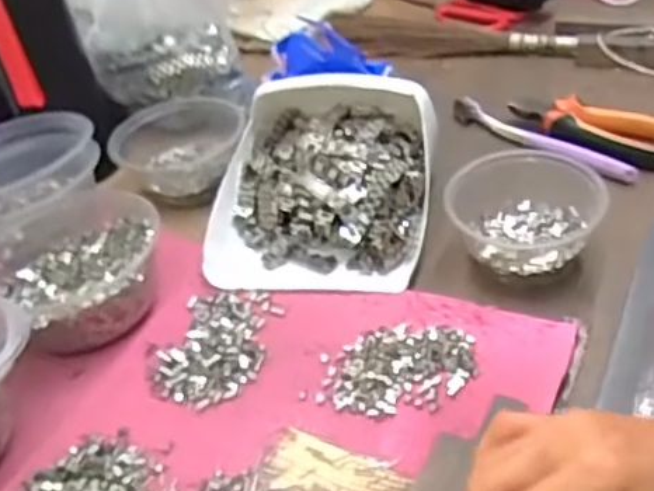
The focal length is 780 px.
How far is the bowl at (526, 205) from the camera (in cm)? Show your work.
Edge pixels: (443, 204), (608, 204)
Real span ≈ 11.6 cm
Span in pixels = 608 - 443 = 165 px
Distance from the camera = focal length · real span / span in pixels = 780 · 11.6 / 165 = 54.8 cm
